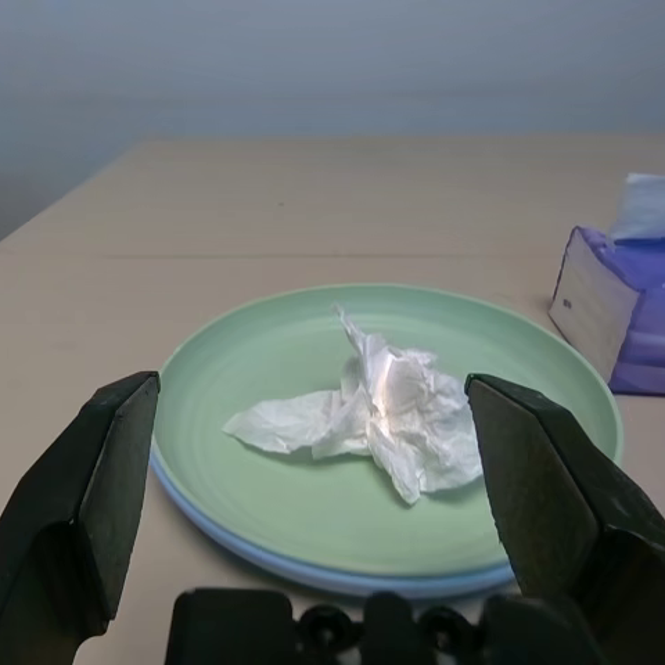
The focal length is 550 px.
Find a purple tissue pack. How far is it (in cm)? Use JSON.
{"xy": [629, 291], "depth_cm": 25.3}
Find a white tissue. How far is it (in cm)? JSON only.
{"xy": [664, 207], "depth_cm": 25.7}
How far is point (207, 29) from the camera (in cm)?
122.8
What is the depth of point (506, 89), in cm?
123.7
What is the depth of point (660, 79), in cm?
120.4
